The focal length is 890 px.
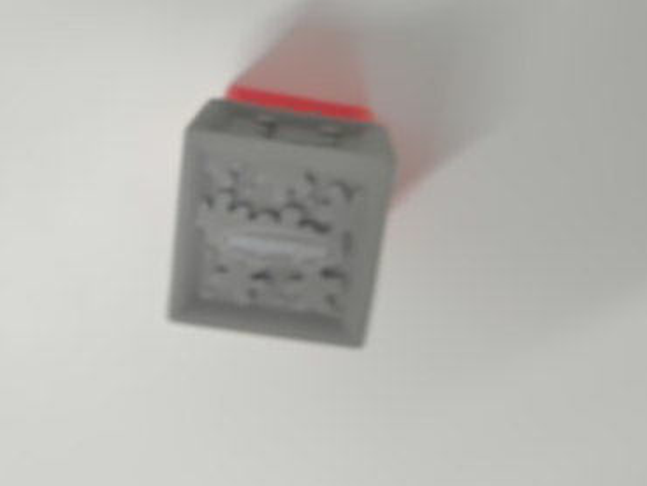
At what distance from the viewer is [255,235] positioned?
0.767 feet

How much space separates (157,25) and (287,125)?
0.09 meters

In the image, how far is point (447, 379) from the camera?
14.13 inches

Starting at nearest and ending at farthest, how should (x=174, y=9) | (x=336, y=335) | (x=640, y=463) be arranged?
(x=336, y=335)
(x=174, y=9)
(x=640, y=463)

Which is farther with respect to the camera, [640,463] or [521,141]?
[640,463]

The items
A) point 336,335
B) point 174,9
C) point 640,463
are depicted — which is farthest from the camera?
point 640,463

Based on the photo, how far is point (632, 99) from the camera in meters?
0.33

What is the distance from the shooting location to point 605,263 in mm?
345

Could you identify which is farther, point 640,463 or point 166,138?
point 640,463

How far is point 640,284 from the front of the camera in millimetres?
347

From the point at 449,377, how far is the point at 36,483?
179 millimetres

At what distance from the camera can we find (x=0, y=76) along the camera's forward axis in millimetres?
326

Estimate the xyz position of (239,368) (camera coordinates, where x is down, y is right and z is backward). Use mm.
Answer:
(51, -34, -358)

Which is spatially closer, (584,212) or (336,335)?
(336,335)

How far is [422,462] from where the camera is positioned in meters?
0.37

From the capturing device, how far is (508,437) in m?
0.37

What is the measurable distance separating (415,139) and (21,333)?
0.572 ft

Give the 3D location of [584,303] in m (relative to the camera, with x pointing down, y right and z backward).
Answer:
(0.024, 0.104, -0.350)

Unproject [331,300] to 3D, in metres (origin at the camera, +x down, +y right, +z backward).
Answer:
(0.016, 0.002, -0.240)

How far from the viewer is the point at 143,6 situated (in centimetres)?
31.9

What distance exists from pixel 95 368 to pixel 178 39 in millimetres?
136

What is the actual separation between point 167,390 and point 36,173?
0.10m
